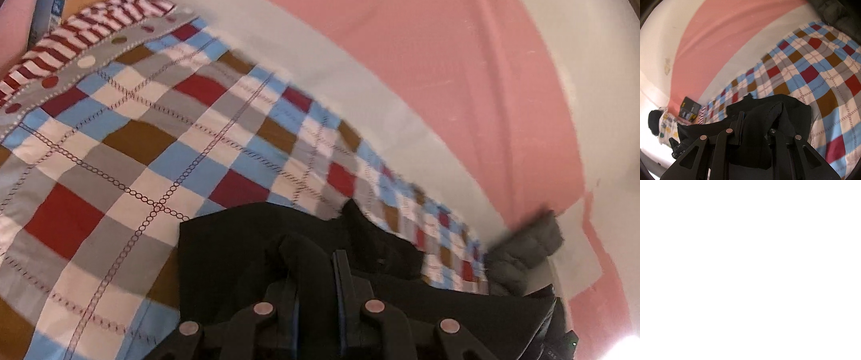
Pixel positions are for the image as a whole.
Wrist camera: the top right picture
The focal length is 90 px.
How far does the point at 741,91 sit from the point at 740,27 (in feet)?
1.388

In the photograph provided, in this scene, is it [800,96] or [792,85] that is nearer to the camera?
[800,96]

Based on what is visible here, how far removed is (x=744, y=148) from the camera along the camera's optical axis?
0.071 m

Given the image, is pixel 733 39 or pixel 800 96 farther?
pixel 733 39

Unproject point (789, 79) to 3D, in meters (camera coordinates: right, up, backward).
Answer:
(0.177, 0.065, -0.348)

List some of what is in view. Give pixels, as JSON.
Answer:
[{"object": "garment", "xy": [796, 110]}]

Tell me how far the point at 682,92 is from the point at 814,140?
48.71 inches

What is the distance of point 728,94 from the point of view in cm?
66.5

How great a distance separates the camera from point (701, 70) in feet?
2.079

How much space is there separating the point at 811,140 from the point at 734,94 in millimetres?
539

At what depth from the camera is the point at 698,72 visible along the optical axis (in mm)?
645

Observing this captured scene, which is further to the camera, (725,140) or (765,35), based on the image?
(765,35)

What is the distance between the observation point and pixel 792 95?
0.301 meters

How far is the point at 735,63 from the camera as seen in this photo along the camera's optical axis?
1.984 ft

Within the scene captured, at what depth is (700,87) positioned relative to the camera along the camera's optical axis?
771mm

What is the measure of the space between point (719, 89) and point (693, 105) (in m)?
0.471

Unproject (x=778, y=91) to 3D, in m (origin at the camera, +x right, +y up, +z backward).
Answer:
(0.126, 0.007, -0.360)

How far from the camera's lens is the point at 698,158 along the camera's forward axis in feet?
0.136
